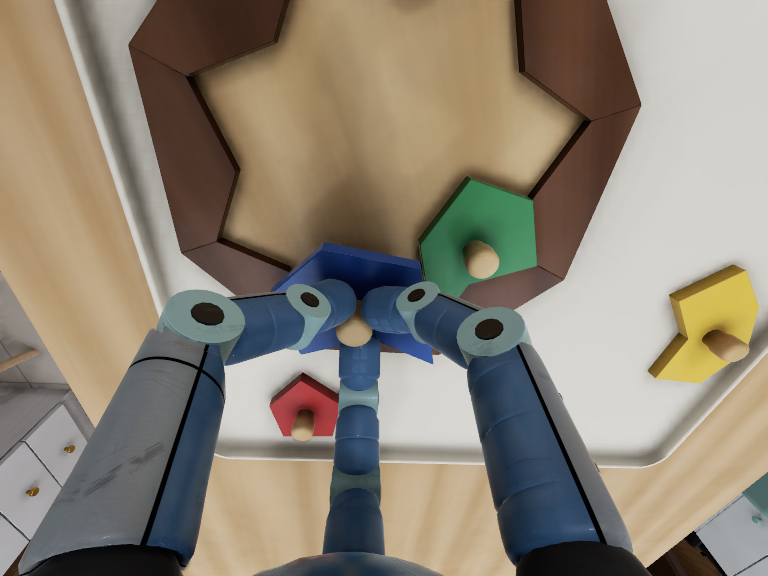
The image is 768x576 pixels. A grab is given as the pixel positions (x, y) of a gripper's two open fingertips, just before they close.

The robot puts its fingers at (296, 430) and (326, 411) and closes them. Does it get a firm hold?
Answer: Yes

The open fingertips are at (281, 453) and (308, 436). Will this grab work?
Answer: No

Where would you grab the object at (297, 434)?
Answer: [[278, 414], [331, 421]]

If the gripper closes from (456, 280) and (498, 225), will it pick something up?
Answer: Yes

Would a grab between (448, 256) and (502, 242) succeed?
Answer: Yes

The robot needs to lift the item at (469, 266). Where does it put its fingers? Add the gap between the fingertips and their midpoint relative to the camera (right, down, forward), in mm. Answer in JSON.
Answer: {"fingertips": [[443, 274], [510, 230]], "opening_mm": 38, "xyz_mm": [45, -17, 156]}

